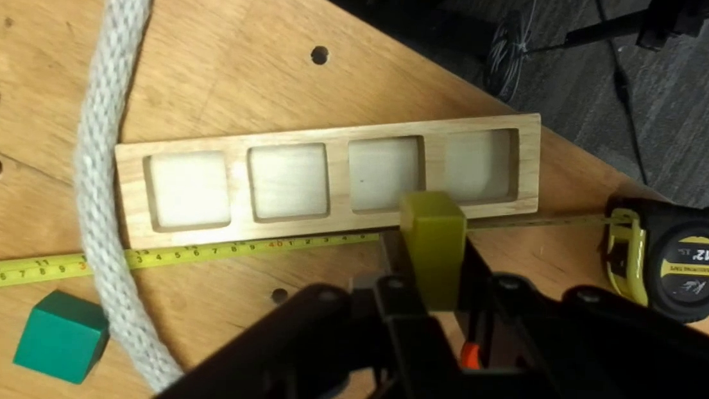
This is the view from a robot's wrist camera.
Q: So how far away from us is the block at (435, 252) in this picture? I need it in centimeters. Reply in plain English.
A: 14.9 cm.
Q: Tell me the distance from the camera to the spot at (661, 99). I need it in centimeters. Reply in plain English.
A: The camera is 117.0 cm from the spot at (661, 99).
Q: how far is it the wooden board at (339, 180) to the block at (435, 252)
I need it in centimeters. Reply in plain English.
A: My estimate is 10.0 cm.
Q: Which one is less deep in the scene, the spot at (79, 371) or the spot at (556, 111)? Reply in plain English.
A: The closer one is the spot at (79, 371).
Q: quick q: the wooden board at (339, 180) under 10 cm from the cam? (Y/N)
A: N
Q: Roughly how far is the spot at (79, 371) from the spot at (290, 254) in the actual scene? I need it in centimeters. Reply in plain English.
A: It comes to 11.8 cm.
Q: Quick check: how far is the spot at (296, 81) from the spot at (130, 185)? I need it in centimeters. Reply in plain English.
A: 9.5 cm
